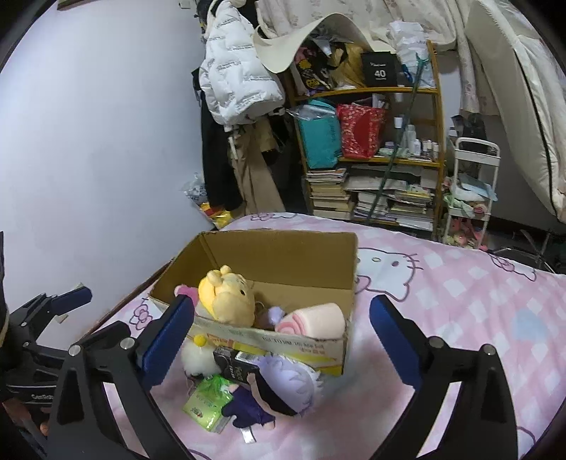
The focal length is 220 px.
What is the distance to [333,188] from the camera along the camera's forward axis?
3.462 ft

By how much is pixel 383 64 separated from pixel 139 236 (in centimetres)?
145.5

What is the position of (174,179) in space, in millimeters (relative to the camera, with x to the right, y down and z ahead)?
(-613, -318, 1113)

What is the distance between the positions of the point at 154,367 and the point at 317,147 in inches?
39.79

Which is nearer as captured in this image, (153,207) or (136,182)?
(136,182)

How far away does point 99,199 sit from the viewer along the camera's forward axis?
80.3 centimetres

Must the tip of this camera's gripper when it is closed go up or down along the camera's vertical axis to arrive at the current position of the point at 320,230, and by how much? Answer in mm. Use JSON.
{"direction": "up", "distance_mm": 47}

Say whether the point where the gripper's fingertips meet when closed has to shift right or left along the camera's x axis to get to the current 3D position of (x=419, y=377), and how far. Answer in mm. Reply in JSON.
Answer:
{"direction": "right", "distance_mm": 47}

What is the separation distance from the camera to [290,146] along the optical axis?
1.17 meters

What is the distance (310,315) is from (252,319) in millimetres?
59

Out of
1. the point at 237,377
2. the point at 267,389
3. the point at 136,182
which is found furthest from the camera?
the point at 136,182

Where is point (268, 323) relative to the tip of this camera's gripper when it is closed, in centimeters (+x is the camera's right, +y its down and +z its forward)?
(-1.8, 7.9, 13.7)

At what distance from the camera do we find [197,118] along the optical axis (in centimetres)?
111.3

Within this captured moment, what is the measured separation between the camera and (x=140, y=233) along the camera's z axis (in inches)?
40.48

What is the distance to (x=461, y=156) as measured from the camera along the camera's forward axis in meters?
0.53

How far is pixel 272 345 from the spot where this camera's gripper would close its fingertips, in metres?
0.09

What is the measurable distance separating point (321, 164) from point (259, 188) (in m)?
0.36

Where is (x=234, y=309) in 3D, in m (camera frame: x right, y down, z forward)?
(-0.043, 0.068, 0.186)

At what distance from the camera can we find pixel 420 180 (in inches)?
34.25

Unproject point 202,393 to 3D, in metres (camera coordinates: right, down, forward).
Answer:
(-0.097, 0.194, 0.202)

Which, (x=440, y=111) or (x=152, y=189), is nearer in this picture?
(x=440, y=111)

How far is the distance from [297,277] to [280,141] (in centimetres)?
98.7

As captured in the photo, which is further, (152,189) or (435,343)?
(152,189)

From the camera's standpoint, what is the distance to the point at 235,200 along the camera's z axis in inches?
44.99

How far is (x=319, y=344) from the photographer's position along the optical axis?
16.3cm

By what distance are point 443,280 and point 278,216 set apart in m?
0.44

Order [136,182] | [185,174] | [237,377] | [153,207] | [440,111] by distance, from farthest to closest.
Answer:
[185,174]
[153,207]
[136,182]
[440,111]
[237,377]
